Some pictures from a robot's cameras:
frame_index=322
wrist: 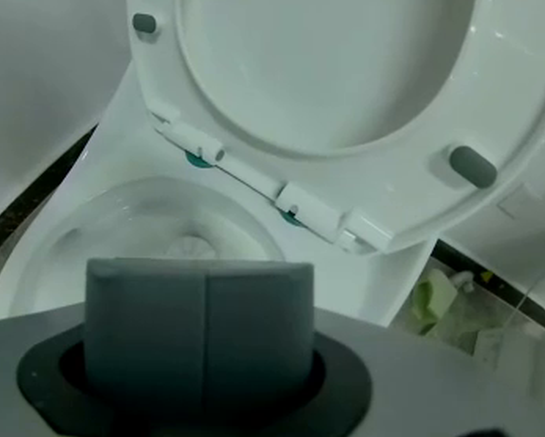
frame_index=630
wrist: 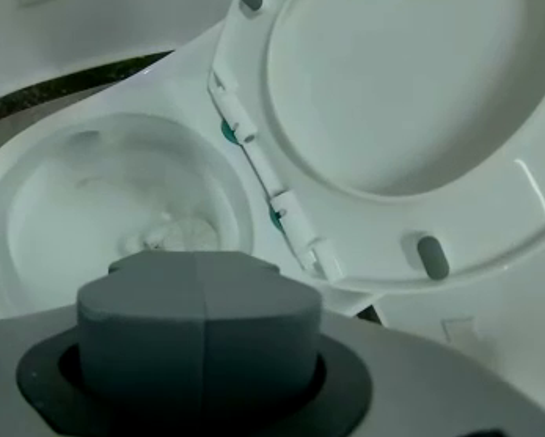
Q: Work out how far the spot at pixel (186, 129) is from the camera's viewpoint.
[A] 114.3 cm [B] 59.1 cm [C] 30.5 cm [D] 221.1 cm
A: C
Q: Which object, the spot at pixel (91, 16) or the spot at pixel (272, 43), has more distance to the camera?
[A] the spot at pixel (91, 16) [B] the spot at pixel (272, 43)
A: A
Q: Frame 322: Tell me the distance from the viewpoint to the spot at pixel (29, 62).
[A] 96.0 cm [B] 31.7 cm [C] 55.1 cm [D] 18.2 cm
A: B
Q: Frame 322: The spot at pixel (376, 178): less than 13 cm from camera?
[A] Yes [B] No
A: B
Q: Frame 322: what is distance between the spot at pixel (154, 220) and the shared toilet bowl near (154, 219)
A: 0.3 cm
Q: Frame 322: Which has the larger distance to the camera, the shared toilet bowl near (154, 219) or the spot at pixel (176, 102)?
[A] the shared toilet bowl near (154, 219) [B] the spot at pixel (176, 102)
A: A
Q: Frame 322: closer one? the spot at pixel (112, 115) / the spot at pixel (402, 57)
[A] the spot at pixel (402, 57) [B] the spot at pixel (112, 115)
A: A
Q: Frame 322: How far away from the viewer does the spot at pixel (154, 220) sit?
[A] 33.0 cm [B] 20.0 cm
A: A
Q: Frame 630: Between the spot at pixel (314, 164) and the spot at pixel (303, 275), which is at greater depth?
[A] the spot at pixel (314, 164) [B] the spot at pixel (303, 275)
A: B
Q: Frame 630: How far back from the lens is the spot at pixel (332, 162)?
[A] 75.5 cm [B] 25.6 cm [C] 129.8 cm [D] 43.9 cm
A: B
